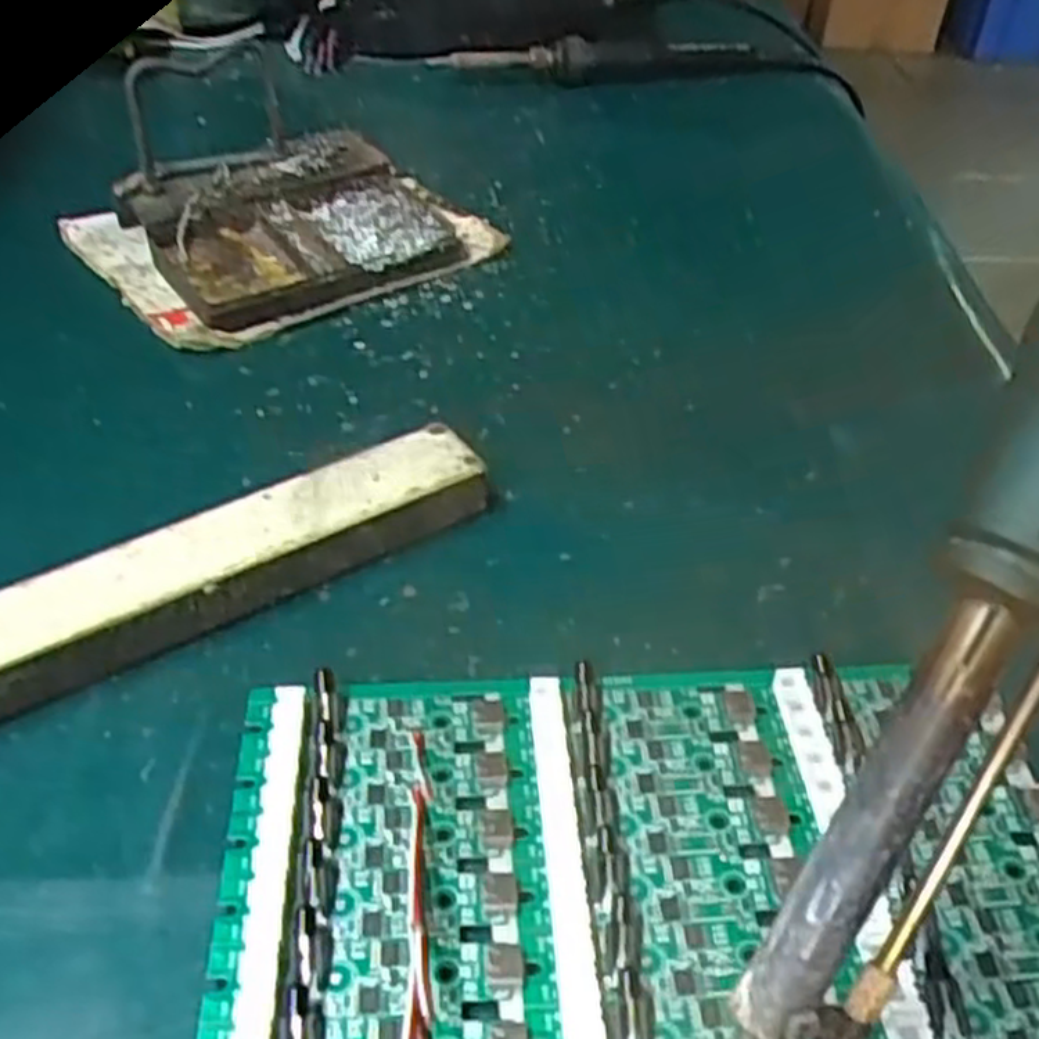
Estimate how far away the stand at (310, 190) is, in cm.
44.8
